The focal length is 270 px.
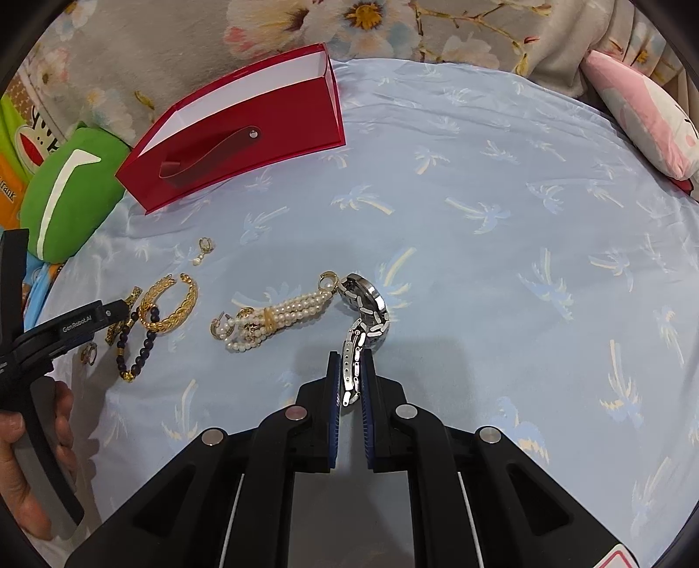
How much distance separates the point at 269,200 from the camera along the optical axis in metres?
0.25

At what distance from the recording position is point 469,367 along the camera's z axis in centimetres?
12.5

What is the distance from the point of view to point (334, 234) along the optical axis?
0.650 ft

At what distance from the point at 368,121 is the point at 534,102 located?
328 mm

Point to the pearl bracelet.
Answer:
[271, 320]

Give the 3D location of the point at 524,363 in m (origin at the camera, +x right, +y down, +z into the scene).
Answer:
(0.092, 0.037, 0.119)

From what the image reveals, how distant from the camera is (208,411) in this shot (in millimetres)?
134

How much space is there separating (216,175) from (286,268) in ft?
0.72

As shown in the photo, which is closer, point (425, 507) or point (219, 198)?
point (425, 507)

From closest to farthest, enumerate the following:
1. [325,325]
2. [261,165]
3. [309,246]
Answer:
[325,325] < [309,246] < [261,165]

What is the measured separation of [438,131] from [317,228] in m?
0.21

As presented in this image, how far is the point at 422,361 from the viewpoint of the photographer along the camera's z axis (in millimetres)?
132

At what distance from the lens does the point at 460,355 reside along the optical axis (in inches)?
5.12

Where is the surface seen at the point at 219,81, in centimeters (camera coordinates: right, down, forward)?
(-24.9, -40.1, 34.6)

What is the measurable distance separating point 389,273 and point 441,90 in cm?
37.1

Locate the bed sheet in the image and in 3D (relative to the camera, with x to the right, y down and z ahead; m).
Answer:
(502,261), at (0.099, -0.021, 0.157)

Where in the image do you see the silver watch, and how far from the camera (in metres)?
(365, 309), 0.148 metres

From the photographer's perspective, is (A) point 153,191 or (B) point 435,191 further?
(A) point 153,191

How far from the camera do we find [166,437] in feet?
0.41

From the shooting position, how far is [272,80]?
1.220 feet
